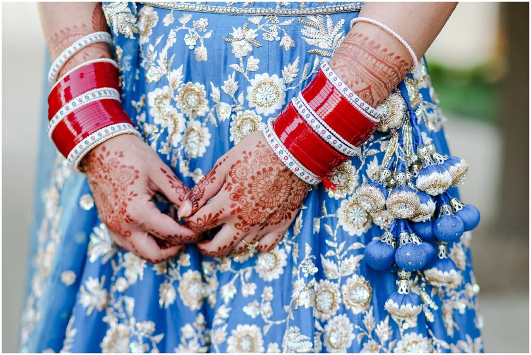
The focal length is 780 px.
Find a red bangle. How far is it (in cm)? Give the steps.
Position in the image: (86, 123)
Opposite edges: (53, 140), (120, 105)
Size in pixels = √((120 − 53)² + (140 − 105)²) = 76 px
Physical size ≈ 6.6 cm
Depth = focal length × physical size ÷ size in pixels = 780 × 6.6 ÷ 76 = 67.7 cm
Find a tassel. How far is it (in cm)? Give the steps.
Position in the image: (404, 301)
Opposite edges: (400, 269), (410, 327)
Size in pixels = √((410 − 400)² + (327 − 269)²) = 59 px
Physical size ≈ 4.9 cm
Depth = focal length × physical size ÷ size in pixels = 780 × 4.9 ÷ 59 = 64.8 cm
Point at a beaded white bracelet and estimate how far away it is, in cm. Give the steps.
Position in the image: (81, 104)
Opposite edges: (47, 123), (115, 89)
Size in pixels = √((115 − 47)² + (123 − 89)²) = 76 px
Physical size ≈ 6.6 cm
Depth = focal length × physical size ÷ size in pixels = 780 × 6.6 ÷ 76 = 67.7 cm
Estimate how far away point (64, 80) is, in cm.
69.2
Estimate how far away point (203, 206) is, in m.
0.668
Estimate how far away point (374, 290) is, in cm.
67.8
